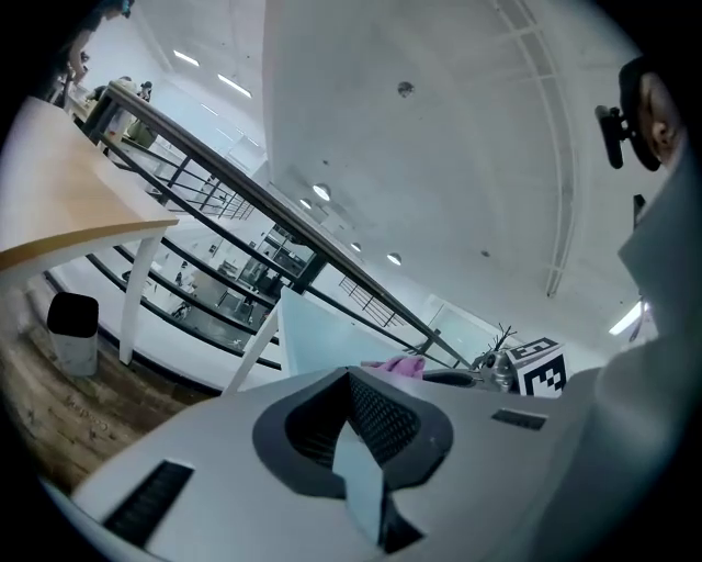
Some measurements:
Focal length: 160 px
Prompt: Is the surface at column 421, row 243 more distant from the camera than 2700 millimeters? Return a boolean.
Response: true

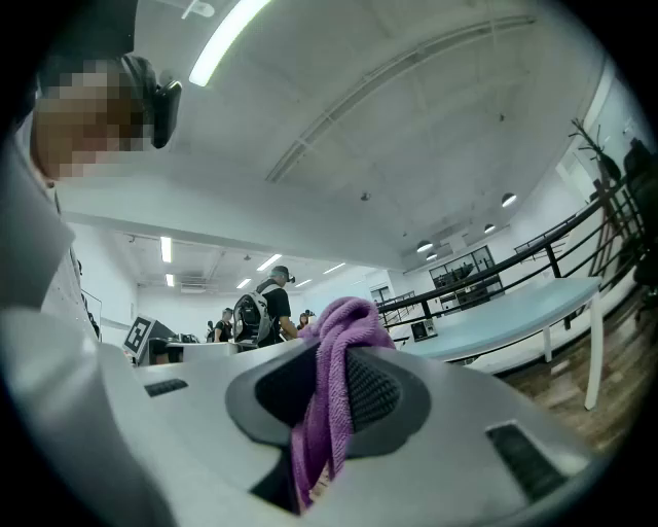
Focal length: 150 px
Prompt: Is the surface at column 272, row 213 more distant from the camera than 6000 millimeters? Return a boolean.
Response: false

